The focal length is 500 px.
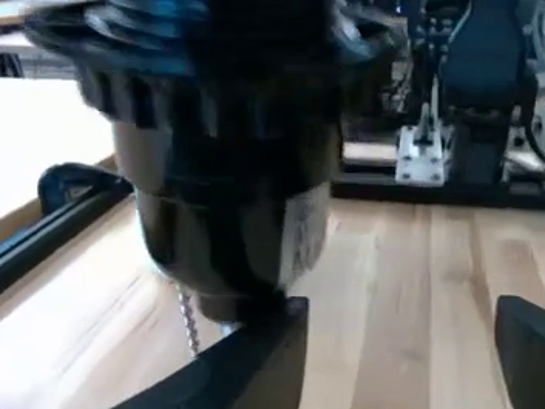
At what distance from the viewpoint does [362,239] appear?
1.418ft

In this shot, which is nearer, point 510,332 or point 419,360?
point 510,332

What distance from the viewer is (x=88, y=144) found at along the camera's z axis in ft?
2.535

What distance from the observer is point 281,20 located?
0.071 meters

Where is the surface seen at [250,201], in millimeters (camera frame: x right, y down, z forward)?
(-3, 0, 79)

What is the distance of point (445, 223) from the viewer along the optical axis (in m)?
0.449

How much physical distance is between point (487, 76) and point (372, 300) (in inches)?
9.06

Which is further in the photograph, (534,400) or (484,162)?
(484,162)

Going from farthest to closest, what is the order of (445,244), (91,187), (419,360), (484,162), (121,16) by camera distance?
(91,187) → (484,162) → (445,244) → (419,360) → (121,16)

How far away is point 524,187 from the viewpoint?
0.466 metres

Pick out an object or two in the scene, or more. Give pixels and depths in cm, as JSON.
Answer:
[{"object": "black threaded socket", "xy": [218, 135], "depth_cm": 7.1}]

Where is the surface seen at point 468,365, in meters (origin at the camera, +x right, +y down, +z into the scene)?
(0.118, 0.097, 0.283)

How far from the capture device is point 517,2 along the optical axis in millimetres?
404

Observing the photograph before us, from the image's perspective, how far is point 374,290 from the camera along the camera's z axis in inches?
14.30

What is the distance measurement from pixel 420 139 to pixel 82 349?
41.2 centimetres

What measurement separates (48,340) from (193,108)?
0.329m

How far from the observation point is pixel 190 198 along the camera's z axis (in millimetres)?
79

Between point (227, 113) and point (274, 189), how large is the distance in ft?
0.051
